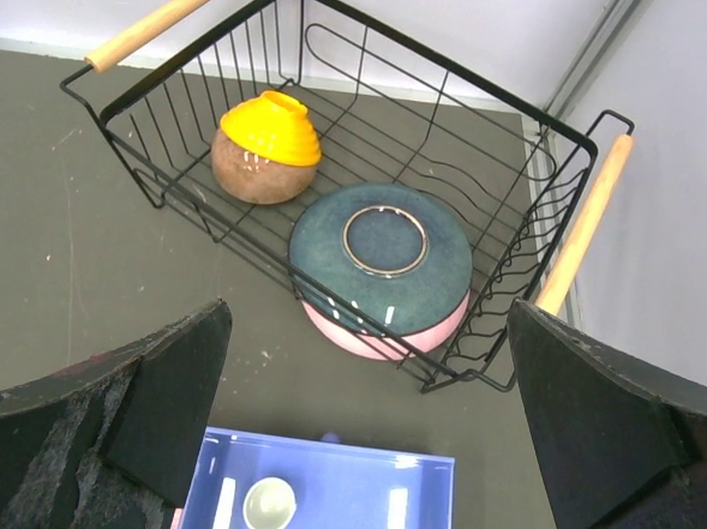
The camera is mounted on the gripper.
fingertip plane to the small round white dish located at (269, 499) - 1.5 cm
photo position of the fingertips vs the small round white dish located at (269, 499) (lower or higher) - Higher
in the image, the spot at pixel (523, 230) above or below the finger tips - Above
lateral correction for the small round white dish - Left
